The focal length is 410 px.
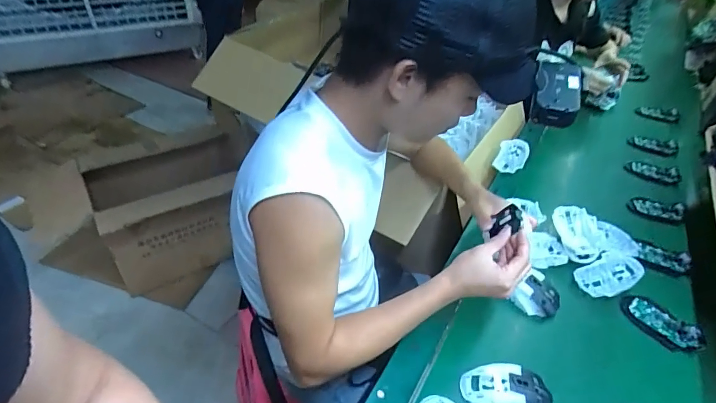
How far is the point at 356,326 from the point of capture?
583 mm

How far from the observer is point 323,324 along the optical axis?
529 millimetres

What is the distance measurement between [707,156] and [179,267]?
1.61 m

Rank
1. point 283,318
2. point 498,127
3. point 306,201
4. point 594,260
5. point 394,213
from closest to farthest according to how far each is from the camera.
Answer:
point 306,201 < point 283,318 < point 594,260 < point 394,213 < point 498,127

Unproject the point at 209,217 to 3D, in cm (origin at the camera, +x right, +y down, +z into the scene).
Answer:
(-53.9, 5.7, 149.8)

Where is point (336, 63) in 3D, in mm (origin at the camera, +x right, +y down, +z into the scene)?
(-27, -169, 503)

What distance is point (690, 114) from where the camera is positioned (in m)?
1.25

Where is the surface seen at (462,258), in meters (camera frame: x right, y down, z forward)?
(0.145, 0.080, 0.573)

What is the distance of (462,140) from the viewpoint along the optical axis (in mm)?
1111

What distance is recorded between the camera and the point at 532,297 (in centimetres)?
67.2

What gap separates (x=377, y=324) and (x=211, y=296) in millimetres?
1150

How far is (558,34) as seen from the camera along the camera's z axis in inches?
50.97

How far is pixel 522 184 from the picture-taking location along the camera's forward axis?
3.089 feet

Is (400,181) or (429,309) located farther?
(400,181)

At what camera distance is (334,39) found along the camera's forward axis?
1.466ft

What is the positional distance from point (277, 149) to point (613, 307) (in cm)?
60.7

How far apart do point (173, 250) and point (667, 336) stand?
1428mm

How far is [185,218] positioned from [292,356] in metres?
0.98

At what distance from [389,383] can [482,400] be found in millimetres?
123

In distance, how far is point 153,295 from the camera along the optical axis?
1.54 m

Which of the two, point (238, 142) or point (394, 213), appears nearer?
point (394, 213)

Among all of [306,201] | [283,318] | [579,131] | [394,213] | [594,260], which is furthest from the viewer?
[579,131]

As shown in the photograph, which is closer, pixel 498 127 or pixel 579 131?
pixel 498 127
